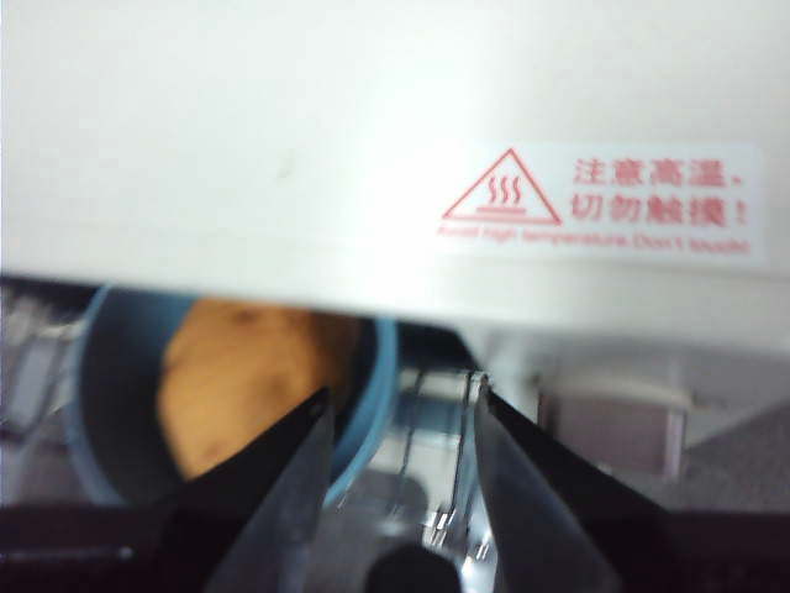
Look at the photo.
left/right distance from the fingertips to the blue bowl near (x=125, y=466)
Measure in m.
left: 0.096
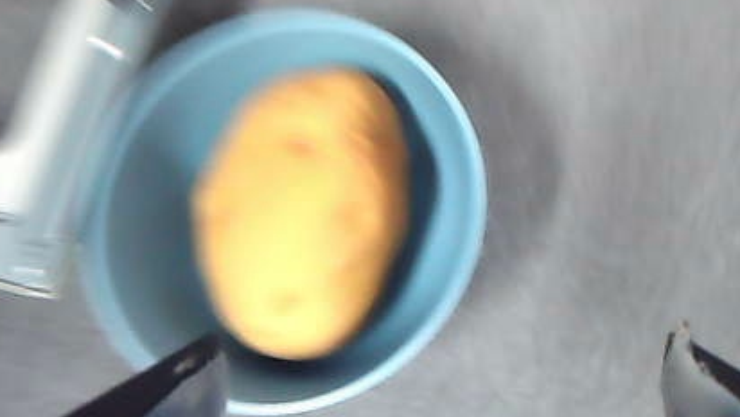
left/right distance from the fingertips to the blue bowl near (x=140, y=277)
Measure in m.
left: 0.097
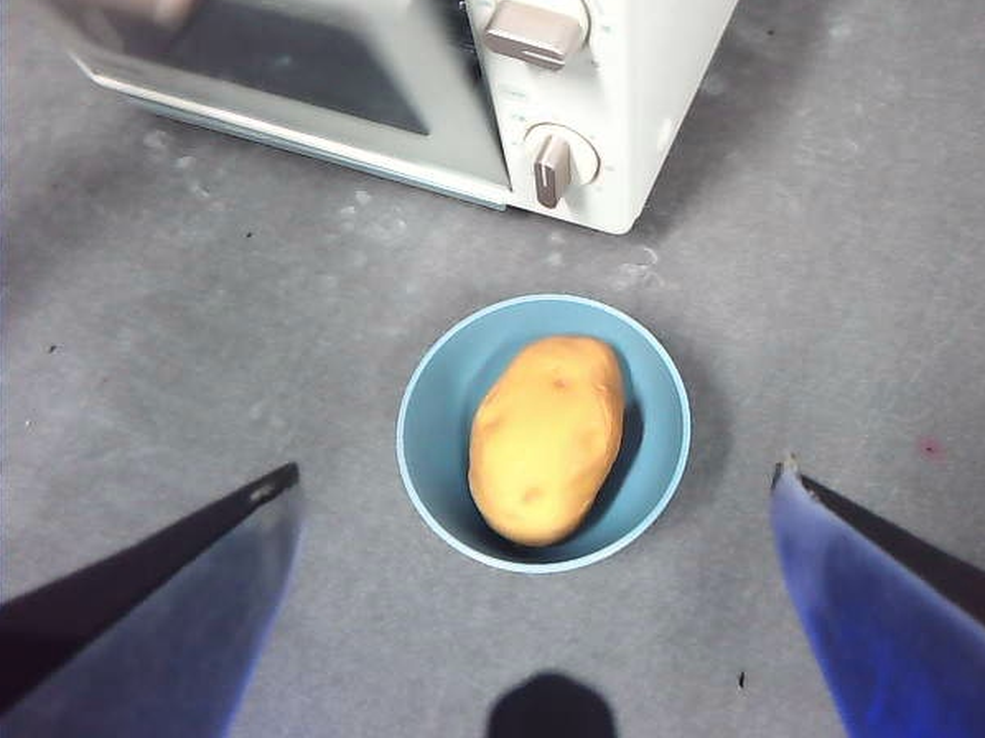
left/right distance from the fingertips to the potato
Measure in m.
right: 0.005
